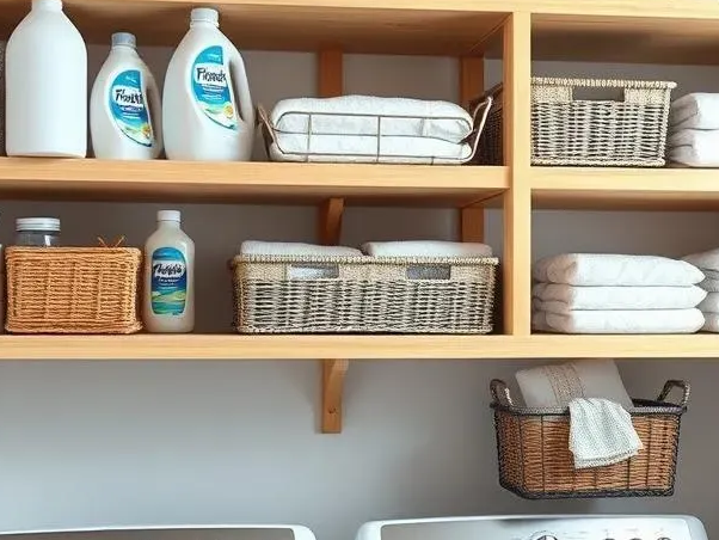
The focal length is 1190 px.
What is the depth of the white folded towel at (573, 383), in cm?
227.1
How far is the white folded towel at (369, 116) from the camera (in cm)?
201.4
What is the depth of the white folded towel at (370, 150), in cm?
201.6
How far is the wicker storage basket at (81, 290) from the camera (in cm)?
196.0
